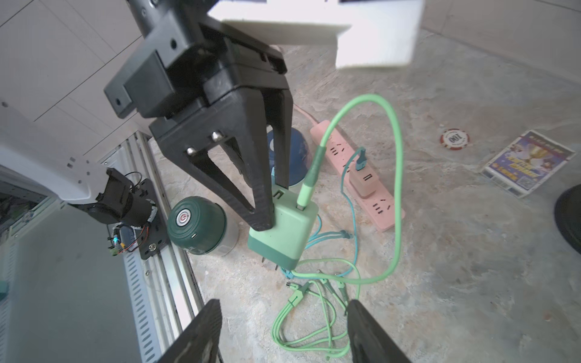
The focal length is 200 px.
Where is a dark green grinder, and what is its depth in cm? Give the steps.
Pixel: (196, 224)
Edge pixels: (171, 212), (235, 244)
Apparent size = sqrt((235 - 171)**2 + (244 - 212)**2) = 72 px
Real size ~ 12.4 cm
Depth = focal length * real size / apparent size = 200 * 12.4 / 72 = 34.4 cm
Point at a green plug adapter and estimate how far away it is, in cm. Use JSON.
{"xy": [283, 229], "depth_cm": 14.6}
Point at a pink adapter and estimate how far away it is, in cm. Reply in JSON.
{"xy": [364, 182], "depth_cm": 29.8}
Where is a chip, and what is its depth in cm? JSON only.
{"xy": [454, 139], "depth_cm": 35.5}
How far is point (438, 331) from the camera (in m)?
0.271
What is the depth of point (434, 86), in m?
0.409
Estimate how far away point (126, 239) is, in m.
0.480
